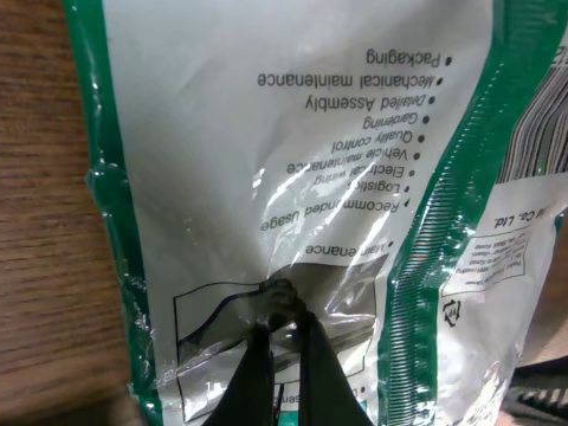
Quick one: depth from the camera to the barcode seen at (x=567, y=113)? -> 9.8 centimeters
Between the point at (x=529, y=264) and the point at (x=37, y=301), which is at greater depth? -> the point at (x=529, y=264)
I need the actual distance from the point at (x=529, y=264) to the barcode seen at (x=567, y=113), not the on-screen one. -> 4.8 centimeters
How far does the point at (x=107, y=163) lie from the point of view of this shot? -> 6.5 centimeters
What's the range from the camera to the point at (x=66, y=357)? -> 7.6 centimeters
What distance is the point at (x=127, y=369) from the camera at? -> 8.4 centimeters
